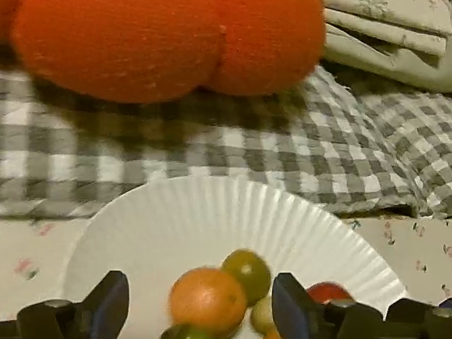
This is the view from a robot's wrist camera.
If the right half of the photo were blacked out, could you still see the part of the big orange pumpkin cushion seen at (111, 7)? yes
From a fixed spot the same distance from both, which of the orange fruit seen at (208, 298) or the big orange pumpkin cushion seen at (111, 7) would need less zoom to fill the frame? the big orange pumpkin cushion
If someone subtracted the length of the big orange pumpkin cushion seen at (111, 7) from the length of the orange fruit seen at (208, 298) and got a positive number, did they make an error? yes
